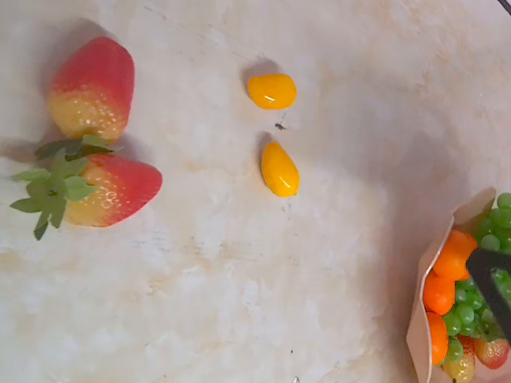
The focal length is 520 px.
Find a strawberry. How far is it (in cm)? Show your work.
Location: (93, 80)
Endpoints: (87, 134), (95, 39)
Apparent size = sqrt((95 - 87)^2 + (134 - 39)^2) = 95 px
Real size: about 4.9 cm
Distance from the camera = focal length * real size / apparent size = 520 * 4.9 / 95 = 26.8 cm
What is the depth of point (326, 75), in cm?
43.5
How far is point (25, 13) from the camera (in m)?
0.263
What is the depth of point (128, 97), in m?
0.273
